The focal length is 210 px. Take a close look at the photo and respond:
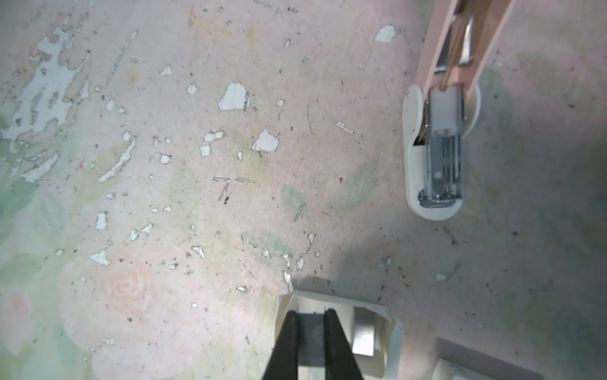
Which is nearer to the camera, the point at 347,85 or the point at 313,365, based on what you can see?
the point at 313,365

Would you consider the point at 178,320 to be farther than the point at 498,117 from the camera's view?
Yes

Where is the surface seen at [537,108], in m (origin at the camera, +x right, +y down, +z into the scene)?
(0.125, -0.047, 0.117)

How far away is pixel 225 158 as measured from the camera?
0.14m

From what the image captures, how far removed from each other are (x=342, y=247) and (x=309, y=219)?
25mm

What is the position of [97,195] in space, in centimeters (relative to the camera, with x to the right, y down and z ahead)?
(-15.1, -0.2, 15.3)

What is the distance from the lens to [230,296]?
137mm

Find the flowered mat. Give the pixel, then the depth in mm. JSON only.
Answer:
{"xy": [230, 184], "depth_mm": 139}

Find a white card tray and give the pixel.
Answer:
(392,332)

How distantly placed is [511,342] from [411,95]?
13.5cm

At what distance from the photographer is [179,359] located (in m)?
0.14

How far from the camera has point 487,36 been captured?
8.5 cm

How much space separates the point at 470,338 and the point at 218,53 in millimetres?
222

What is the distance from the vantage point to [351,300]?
0.409 feet

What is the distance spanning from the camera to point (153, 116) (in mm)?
148

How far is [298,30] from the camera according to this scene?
0.444ft

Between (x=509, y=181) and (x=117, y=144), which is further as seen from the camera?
(x=117, y=144)

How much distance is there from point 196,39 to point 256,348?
194mm

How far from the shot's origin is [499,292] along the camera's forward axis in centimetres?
11.7
